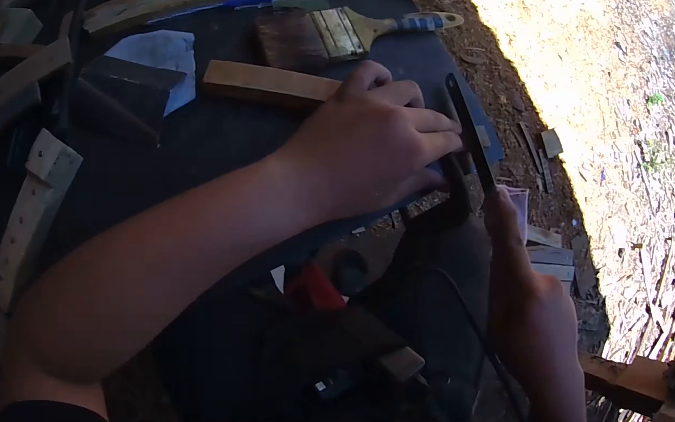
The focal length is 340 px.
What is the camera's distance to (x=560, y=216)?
115.7 centimetres

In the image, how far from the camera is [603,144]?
4.158 ft

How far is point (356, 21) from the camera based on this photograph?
0.27 meters

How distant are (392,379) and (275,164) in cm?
28.9

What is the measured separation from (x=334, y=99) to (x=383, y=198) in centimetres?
7.8

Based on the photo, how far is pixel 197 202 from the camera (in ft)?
0.65

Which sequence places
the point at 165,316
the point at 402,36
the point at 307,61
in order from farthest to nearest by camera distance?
the point at 402,36, the point at 307,61, the point at 165,316

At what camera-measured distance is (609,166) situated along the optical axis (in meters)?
1.28

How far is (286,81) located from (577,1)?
212.2 cm

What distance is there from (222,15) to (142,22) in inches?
3.18

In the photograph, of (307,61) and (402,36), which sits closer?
(307,61)

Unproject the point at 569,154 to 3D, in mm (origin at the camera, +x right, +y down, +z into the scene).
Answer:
(1003, -262, 1185)

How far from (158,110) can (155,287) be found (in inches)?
5.27

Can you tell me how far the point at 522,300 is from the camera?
225mm

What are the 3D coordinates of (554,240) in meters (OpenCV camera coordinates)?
(0.512, 0.064, 0.668)

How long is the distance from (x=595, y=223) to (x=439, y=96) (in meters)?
1.47

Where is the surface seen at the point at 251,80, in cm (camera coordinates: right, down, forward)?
(-6.8, -10.2, 24.2)

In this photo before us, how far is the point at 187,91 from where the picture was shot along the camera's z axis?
0.24 meters

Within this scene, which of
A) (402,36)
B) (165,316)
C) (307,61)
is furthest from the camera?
(402,36)

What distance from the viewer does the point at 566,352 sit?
20.5 cm

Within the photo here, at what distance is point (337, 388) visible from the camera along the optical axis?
34.7 centimetres

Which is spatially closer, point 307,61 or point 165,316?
point 165,316
